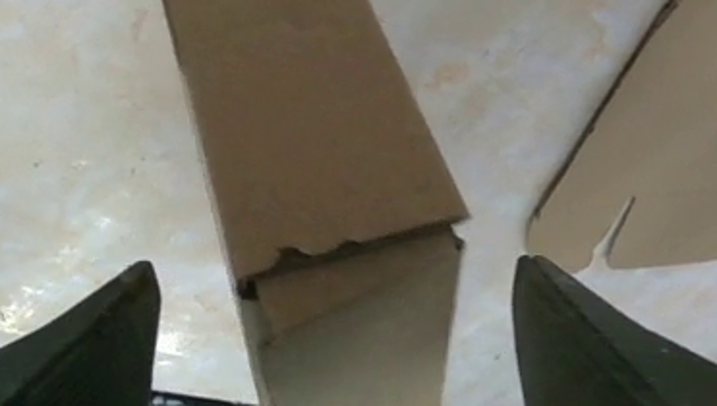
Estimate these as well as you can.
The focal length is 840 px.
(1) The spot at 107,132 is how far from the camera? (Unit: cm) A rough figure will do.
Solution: ~26 centimetres
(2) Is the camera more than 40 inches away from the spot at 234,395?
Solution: Nope
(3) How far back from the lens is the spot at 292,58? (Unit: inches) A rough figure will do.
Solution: ~5 inches
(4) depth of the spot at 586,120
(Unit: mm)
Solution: ~343 millimetres
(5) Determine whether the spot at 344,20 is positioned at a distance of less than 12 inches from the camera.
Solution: Yep
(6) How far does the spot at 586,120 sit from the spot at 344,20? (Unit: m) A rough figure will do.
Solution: ~0.24 metres
